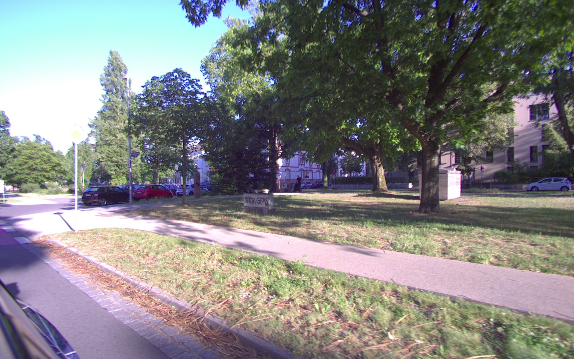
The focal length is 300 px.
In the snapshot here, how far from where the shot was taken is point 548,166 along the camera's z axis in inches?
1407

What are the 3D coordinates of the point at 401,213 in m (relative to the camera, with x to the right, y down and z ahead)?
(3.80, 1.08, 9.50)

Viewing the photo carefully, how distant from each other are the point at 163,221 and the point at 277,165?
19927mm

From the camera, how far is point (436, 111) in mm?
8917

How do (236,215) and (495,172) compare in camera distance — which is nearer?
(236,215)

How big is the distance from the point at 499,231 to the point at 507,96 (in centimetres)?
469

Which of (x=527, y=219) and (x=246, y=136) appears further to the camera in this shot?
(x=246, y=136)

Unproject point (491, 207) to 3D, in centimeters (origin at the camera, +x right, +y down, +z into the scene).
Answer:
(801, 108, 1145)

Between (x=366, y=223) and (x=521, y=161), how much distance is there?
158 ft

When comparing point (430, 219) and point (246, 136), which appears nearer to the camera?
point (430, 219)

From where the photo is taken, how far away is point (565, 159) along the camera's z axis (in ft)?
115

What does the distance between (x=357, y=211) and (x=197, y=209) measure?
687 cm

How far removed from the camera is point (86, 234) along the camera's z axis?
27.5 ft

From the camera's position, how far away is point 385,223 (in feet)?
26.2

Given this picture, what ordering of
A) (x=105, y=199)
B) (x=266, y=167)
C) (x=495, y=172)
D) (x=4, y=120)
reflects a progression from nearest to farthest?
(x=105, y=199)
(x=266, y=167)
(x=4, y=120)
(x=495, y=172)

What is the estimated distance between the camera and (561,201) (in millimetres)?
13498

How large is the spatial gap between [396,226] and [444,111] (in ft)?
14.2

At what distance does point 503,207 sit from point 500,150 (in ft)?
126

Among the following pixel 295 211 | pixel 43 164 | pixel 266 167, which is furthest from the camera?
pixel 43 164

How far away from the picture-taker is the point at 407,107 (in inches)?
301

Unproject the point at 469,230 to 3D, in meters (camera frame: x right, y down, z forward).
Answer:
(4.16, 1.13, 6.65)

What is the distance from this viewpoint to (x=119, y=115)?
4375cm

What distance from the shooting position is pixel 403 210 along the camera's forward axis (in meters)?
10.4
